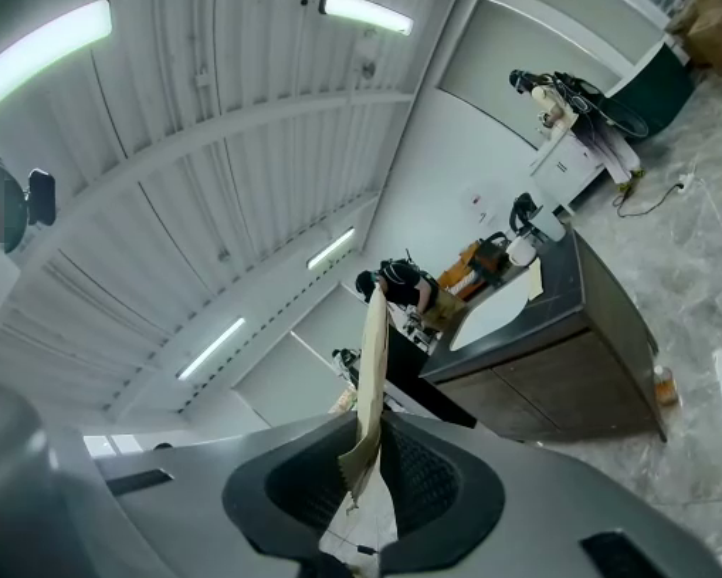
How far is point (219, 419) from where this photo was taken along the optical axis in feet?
11.561

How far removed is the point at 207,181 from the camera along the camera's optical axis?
1.557 metres

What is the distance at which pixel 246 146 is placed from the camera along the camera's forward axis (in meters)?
1.628

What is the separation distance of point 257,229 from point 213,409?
3.800m

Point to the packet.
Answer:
(373,354)

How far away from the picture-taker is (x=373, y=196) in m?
4.088

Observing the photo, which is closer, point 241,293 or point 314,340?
point 241,293

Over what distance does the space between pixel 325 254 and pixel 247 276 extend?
1.303m

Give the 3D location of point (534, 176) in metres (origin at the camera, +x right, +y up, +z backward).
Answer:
(2.082, 1.422, -2.015)

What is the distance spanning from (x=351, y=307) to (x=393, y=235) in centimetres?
200.7

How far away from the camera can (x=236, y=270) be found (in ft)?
8.652

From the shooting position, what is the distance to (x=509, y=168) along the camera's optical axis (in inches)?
99.22

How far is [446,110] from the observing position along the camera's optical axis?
102.46 inches

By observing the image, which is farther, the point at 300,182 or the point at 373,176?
the point at 373,176

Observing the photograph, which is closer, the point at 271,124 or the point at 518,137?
the point at 271,124

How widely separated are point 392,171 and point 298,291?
128.02 inches

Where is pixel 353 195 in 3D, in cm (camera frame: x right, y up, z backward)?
(-14.4, 174.8, -385.5)

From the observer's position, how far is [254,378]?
13.623 ft
